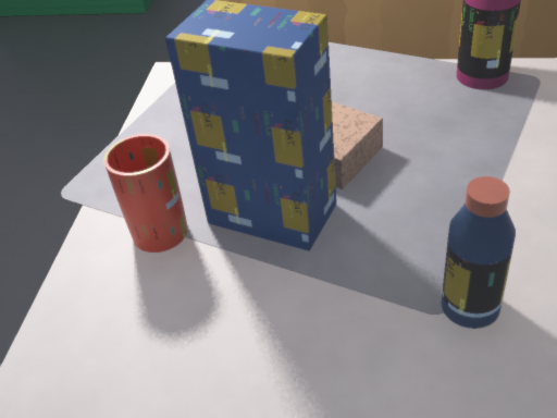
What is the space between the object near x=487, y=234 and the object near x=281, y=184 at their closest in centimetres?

approximately 13.0 centimeters

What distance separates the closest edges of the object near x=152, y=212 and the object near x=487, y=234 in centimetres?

approximately 25.2 centimeters

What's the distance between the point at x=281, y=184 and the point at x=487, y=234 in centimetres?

approximately 18.6 centimeters

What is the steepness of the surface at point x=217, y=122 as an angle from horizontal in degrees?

approximately 90°

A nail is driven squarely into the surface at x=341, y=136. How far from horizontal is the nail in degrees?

approximately 90°

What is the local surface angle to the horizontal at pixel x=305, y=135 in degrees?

approximately 90°

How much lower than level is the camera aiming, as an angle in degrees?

approximately 43°

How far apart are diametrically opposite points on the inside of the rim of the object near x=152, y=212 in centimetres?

approximately 5.4 centimeters

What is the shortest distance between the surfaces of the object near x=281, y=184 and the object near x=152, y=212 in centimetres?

approximately 1.9 centimeters

